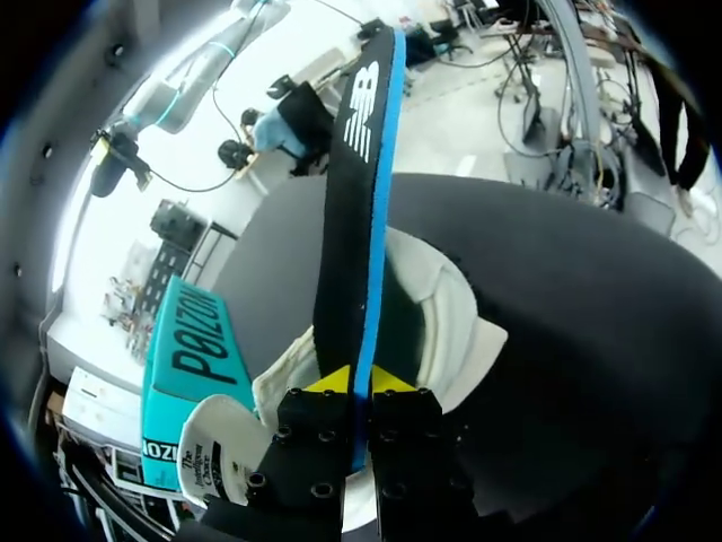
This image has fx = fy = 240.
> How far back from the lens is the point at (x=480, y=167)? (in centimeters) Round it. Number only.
120
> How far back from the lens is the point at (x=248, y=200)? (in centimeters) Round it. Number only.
260
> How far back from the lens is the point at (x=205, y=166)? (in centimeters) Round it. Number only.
213
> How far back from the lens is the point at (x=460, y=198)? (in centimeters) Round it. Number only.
23
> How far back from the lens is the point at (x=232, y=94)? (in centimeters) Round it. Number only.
193
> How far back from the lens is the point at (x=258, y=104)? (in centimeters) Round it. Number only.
219
